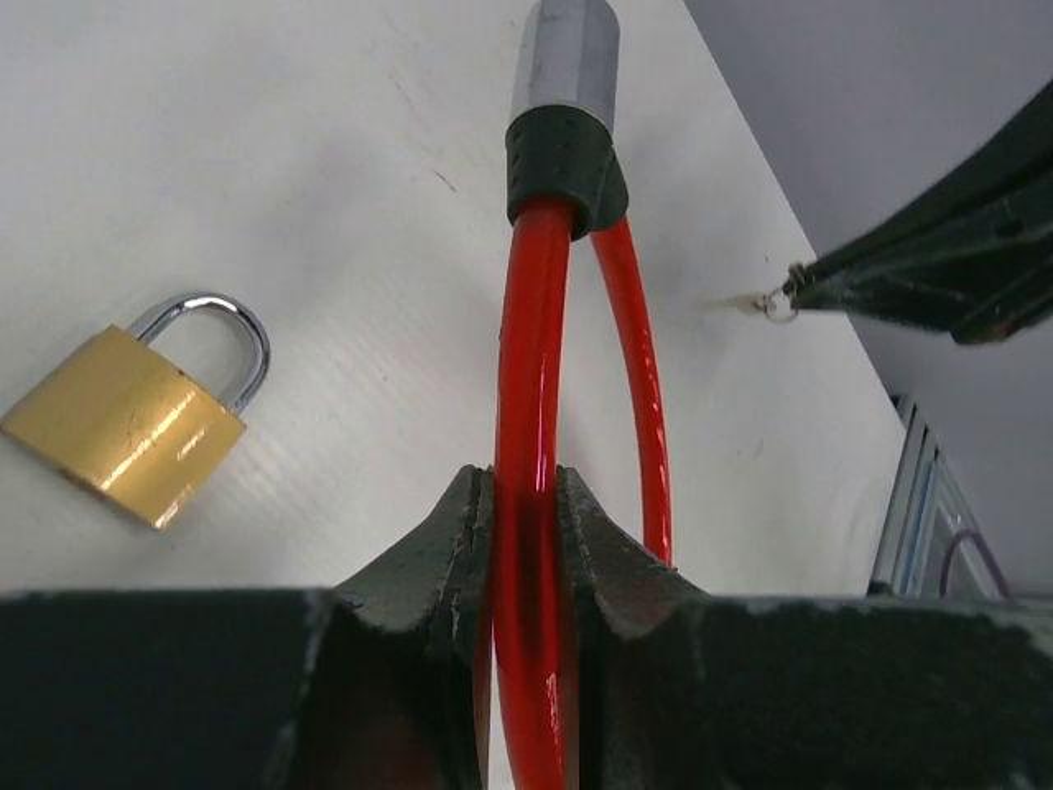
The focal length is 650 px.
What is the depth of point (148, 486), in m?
0.178
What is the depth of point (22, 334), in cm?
17.5
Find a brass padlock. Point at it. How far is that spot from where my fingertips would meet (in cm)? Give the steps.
Where the fingertips would meet: pixel (527, 480), depth ~ 14.9 cm
Brass padlock: pixel (132, 425), depth ~ 17.7 cm
Forward = object depth - fingertip depth = 17.7 - 14.9 = 2.8 cm
Right of the fingertips ~ -10.9 cm
Down from the fingertips ~ -1.1 cm
Straight-line distance = sqrt(forward**2 + right**2 + down**2) = sqrt(2.8**2 + (-10.9)**2 + (-1.1)**2) = 11.3 cm
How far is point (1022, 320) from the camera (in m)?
0.272
